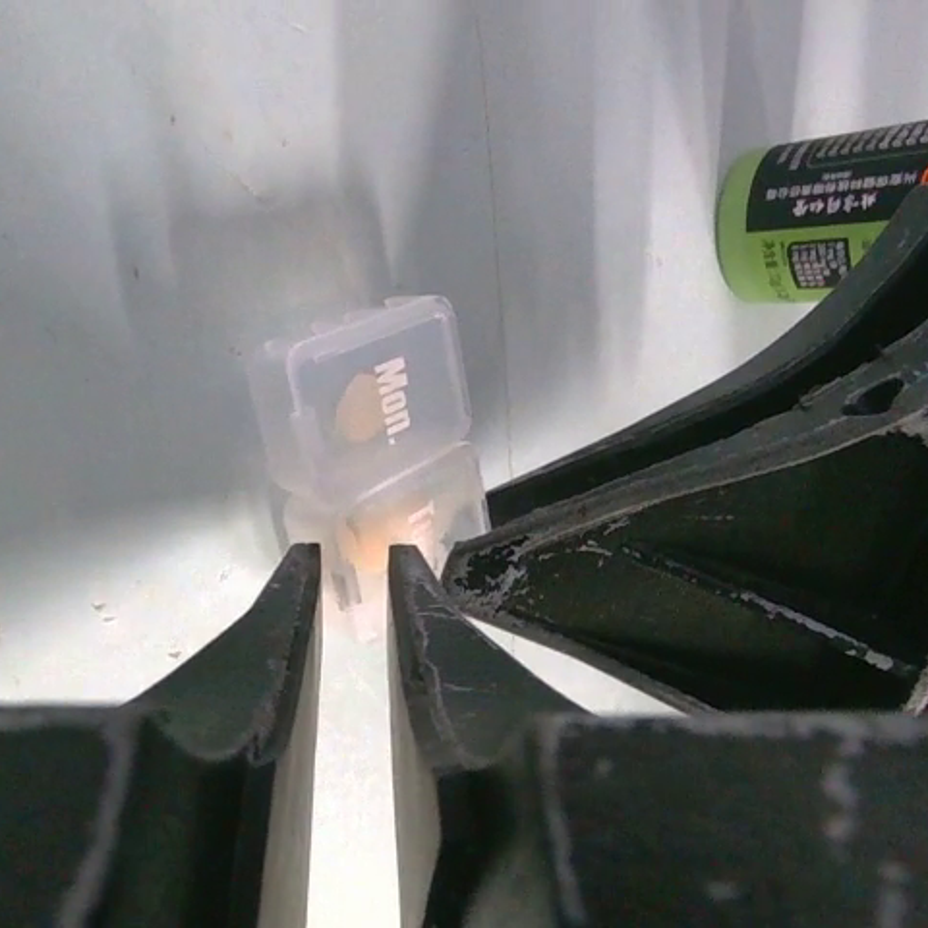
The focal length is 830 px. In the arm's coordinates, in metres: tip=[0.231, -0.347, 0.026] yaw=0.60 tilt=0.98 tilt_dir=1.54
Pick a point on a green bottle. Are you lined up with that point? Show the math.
Green bottle: pixel (814, 192)
Spot straight below the gripper: (287, 550)
Offset right in the picture ≈ 0.165 m
Offset up in the picture ≈ 0.085 m
Picture right, in the arm's axes = (cos(yaw), sin(yaw)) = (cos(0.60), sin(0.60)) = (0.825, 0.565)
Picture up, in the arm's axes = (-sin(yaw), cos(yaw)) = (-0.565, 0.825)
Move = offset right × picture right + offset up × picture up = 0.165 × (0.825, 0.565) + 0.085 × (-0.565, 0.825) = (0.088, 0.163) m
Target = tip + move = (0.231, -0.347) + (0.088, 0.163) = (0.319, -0.184) m
Length of the move = √(0.088² + 0.163²) = 0.185 m
Lined up (within 0.02 m)? 0.185 ≥ 0.02, so no
